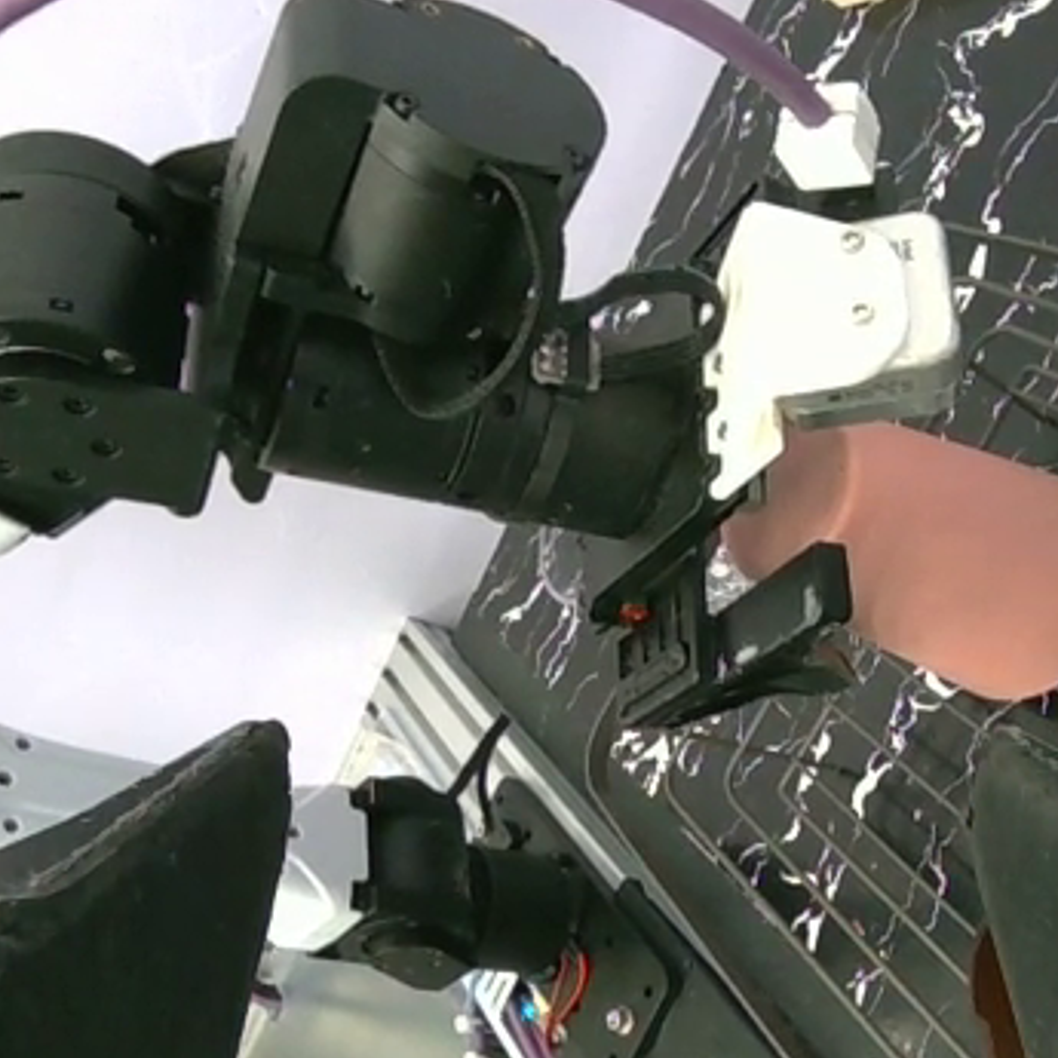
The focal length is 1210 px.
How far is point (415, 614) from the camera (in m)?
0.900
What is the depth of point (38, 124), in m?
0.661
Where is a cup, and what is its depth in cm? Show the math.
Location: (958, 565)
Edges: (881, 651), (981, 451)
Apparent span = √((981 − 881)² + (651 − 451)²) = 224 px
Real span ≈ 7.4 cm
Depth = focal length × real span / apparent span = 1210 × 7.4 / 224 = 40.0 cm
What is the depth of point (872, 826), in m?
0.510
